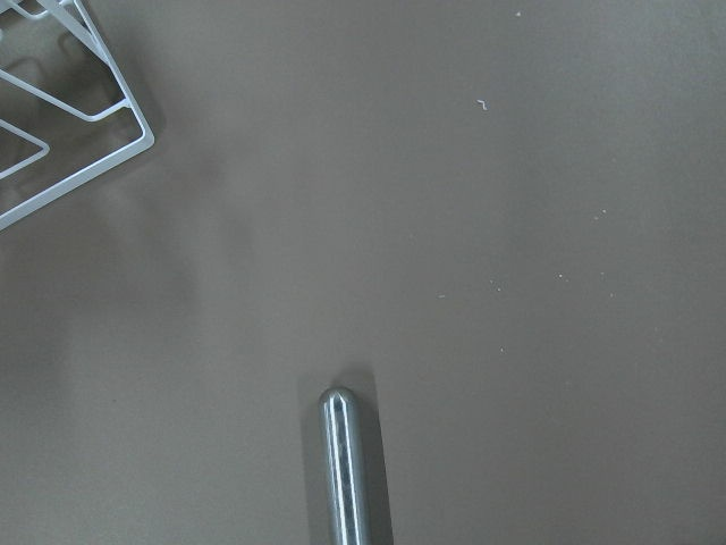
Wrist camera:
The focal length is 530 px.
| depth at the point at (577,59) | 33.4 centimeters |
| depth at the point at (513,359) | 32.4 centimeters |
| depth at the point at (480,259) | 32.8 centimeters |
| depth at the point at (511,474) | 32.0 centimeters |
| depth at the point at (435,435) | 32.2 centimeters |
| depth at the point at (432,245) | 32.9 centimeters |
